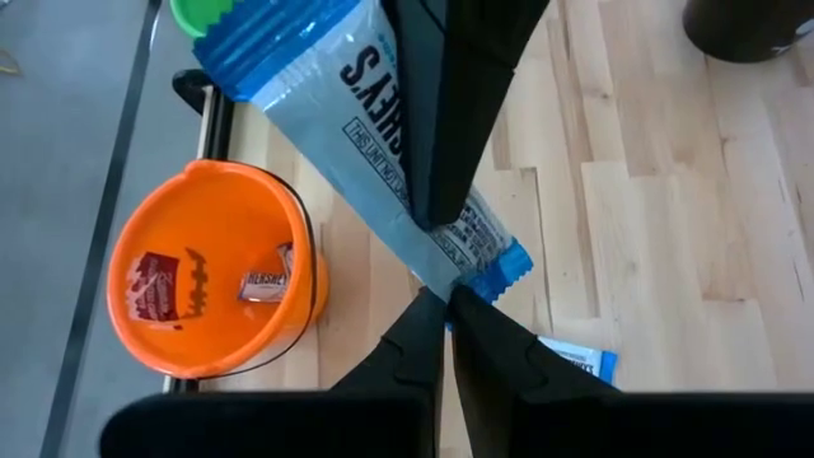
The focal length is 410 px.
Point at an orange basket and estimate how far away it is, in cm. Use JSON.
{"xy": [210, 286], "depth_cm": 41.1}
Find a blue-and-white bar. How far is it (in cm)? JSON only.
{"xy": [383, 141], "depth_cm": 8.8}
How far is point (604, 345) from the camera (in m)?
0.368
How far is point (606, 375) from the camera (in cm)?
35.5
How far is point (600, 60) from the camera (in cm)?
44.5
